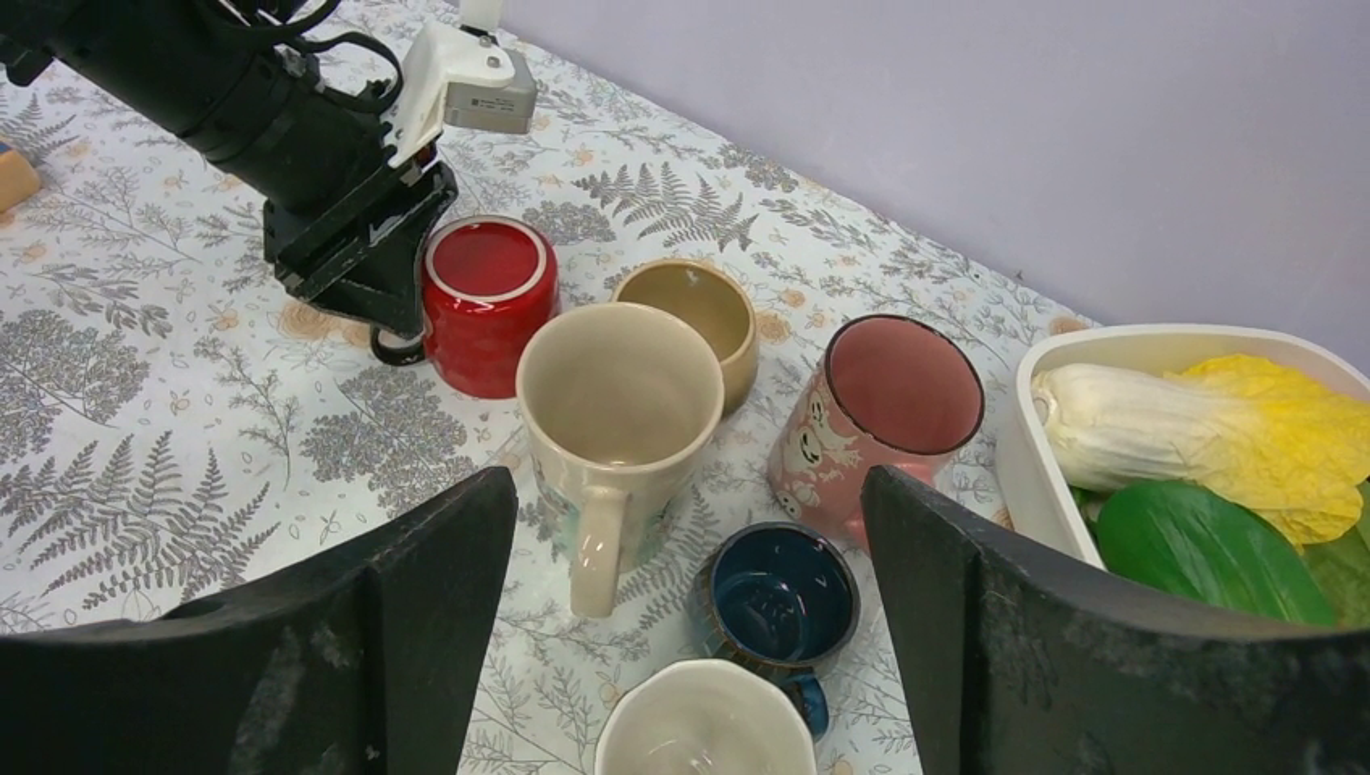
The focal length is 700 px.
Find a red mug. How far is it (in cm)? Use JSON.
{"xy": [491, 299], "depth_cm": 39.6}
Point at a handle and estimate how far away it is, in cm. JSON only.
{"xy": [606, 501], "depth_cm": 29.1}
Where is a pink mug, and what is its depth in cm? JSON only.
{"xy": [892, 399], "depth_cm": 39.2}
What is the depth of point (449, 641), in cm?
11.1
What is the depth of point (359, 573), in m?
0.087
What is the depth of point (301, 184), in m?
0.327
